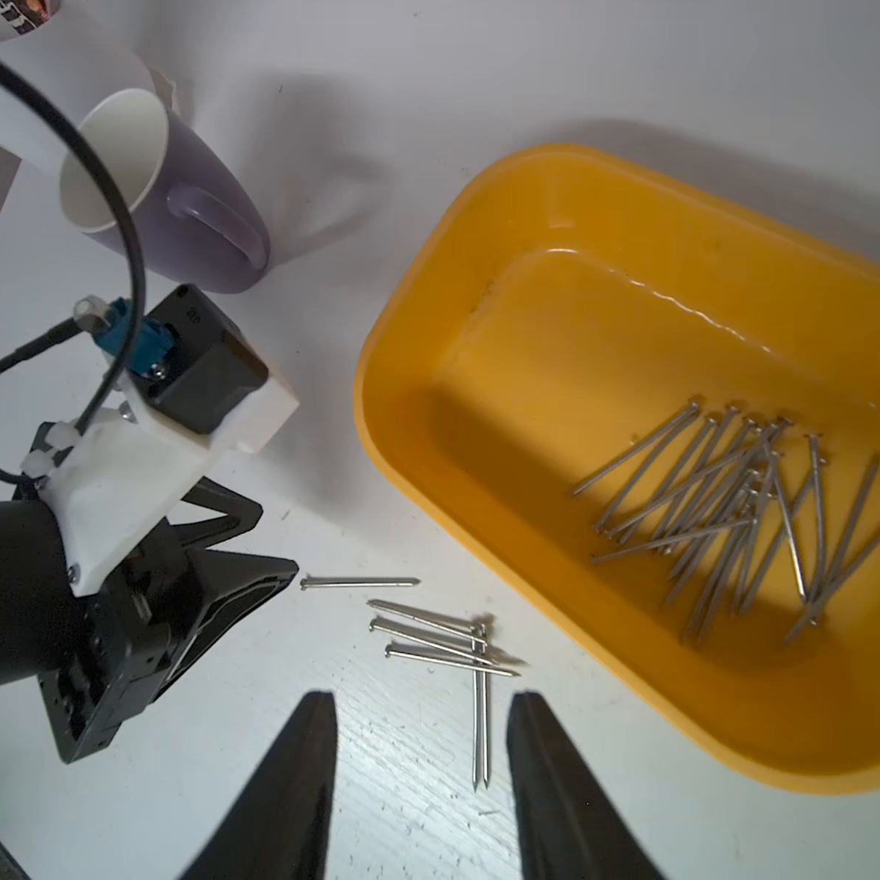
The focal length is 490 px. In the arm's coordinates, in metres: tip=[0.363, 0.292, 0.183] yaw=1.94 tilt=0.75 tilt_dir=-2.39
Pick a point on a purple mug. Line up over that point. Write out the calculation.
Purple mug: at (187, 214)
Spot straight below the gripper: (532, 616)
Gap right in the picture ~ -0.166 m
Gap up in the picture ~ 0.193 m
Picture right, in the arm's axes = (cos(yaw), sin(yaw)) = (cos(1.94), sin(1.94)) = (-0.361, 0.933)
Picture up, in the arm's axes = (-sin(yaw), cos(yaw)) = (-0.933, -0.361)
Move = gap right * picture right + gap up * picture up = -0.166 * (-0.361, 0.933) + 0.193 * (-0.933, -0.361) = (-0.120, -0.225) m
New position = tip + move = (0.363, 0.292) + (-0.120, -0.225) = (0.243, 0.067) m
Length of the move = sqrt((-0.120)**2 + (-0.225)**2) = 0.255 m
Already lined up (within 0.02 m)? 0.255 >= 0.02, so no
